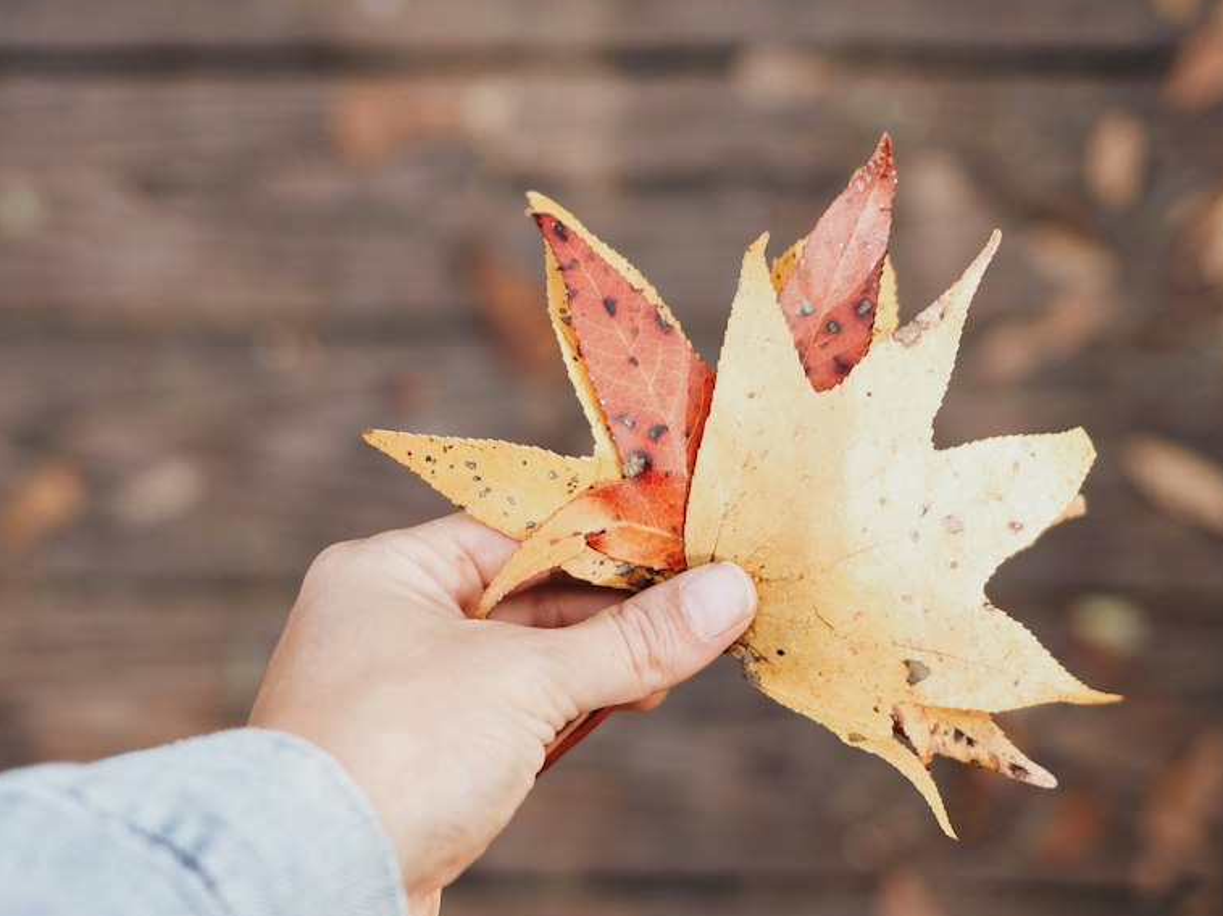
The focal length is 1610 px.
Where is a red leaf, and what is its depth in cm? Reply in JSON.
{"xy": [634, 397], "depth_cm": 47.9}
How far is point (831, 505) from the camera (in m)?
0.47
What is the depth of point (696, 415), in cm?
48.7
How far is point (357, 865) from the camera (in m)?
0.44
